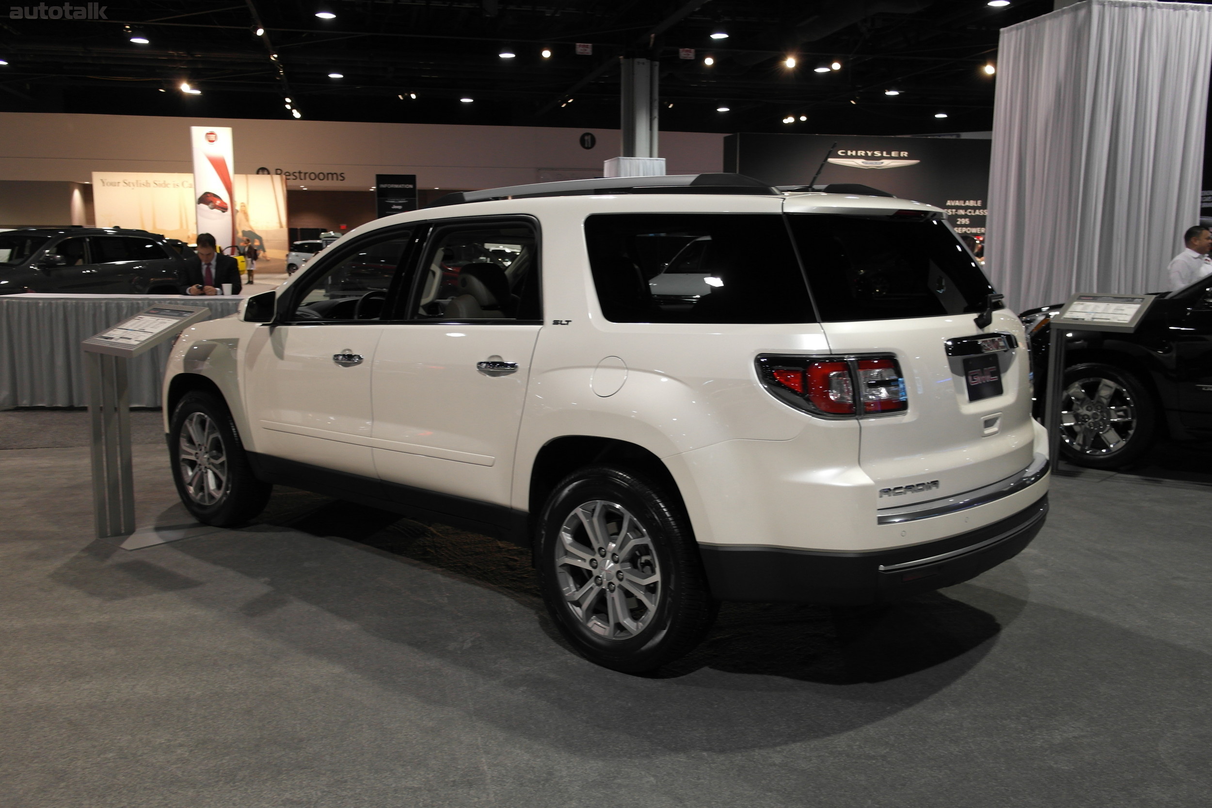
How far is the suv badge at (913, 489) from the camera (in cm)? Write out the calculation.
Edge pixels: (879, 494), (939, 484)
Real size: about 20.0 cm
Size in pixels = sqrt((939 - 879)^2 + (494 - 484)^2) = 61 px
Focal length: about 1010 px
Depth = focal length * real size / size in pixels = 1010 * 20.0 / 61 = 331.1 cm
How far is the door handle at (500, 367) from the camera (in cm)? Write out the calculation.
Edge pixels: (477, 362), (515, 372)
Real size: about 15.9 cm
Size in pixels = sqrt((515 - 477)^2 + (372 - 362)^2) = 39 px
Depth = focal length * real size / size in pixels = 1010 * 15.9 / 39 = 411.8 cm
